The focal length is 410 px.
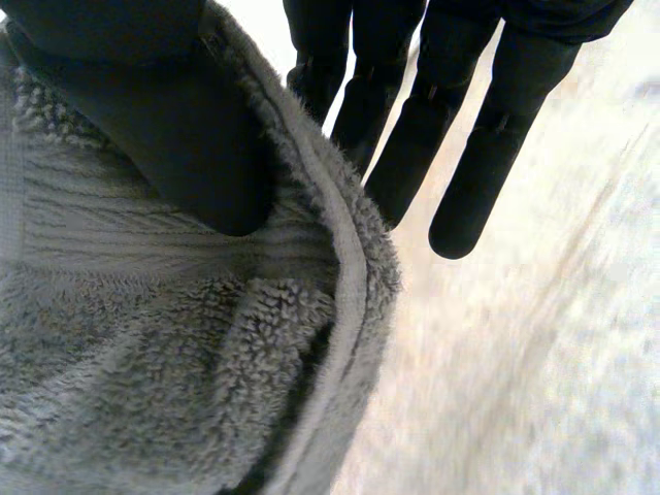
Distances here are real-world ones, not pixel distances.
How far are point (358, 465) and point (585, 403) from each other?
0.375 metres

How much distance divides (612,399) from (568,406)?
0.056 m

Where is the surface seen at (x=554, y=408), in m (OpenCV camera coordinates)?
(0.338, 0.244, 0.596)

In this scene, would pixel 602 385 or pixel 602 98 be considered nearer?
pixel 602 385

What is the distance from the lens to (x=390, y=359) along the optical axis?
75.8cm

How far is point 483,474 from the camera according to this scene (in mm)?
607

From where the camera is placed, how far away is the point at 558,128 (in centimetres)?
78.7

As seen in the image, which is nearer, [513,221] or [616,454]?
[616,454]

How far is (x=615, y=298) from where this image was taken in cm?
61.7

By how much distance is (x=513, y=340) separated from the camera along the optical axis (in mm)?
665

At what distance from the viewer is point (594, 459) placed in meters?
0.548

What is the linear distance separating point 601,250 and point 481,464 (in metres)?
0.391

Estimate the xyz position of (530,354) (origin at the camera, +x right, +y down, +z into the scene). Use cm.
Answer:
(32.6, 17.6, 64.4)

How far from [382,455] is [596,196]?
579 mm

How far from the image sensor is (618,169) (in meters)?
0.694

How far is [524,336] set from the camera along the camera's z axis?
0.660 meters

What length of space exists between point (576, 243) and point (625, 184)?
13.1cm

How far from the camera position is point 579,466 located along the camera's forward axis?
55.3 centimetres

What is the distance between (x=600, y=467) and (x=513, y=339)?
0.654ft

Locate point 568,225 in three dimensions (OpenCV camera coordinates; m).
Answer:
(0.419, -0.033, 0.698)
